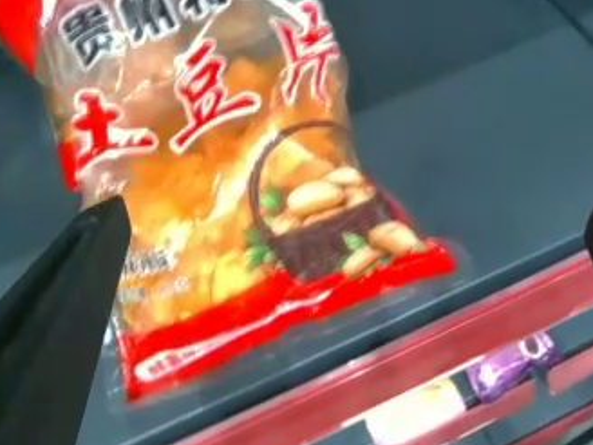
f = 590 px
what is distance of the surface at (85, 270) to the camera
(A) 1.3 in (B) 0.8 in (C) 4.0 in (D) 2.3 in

(C)

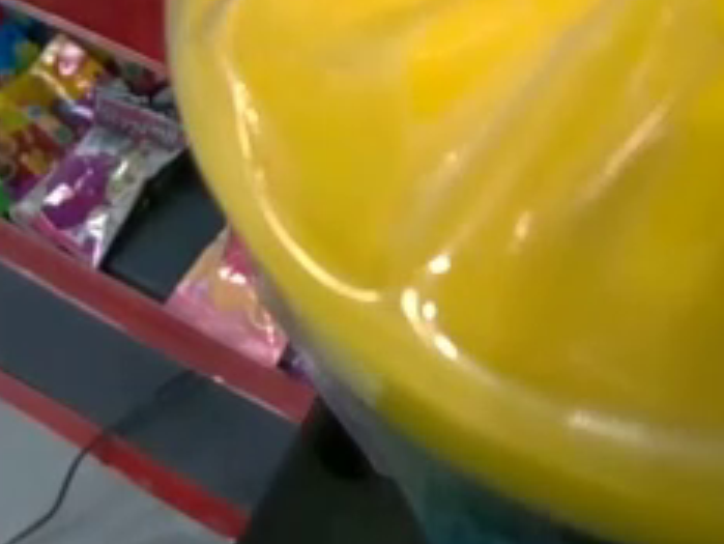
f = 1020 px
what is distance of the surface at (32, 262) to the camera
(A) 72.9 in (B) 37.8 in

(B)

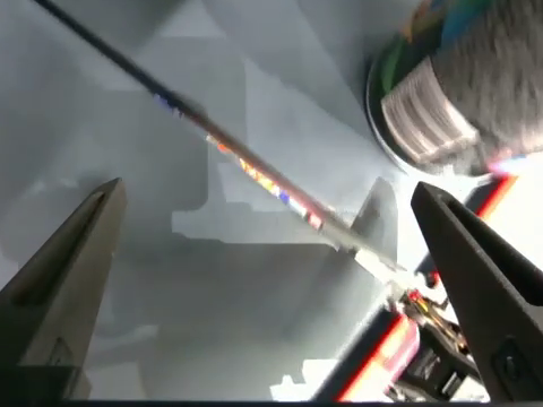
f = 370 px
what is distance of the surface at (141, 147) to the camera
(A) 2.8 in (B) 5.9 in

(B)

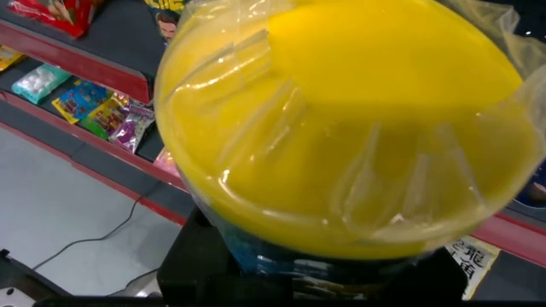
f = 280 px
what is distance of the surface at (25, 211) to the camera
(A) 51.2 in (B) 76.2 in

(A)

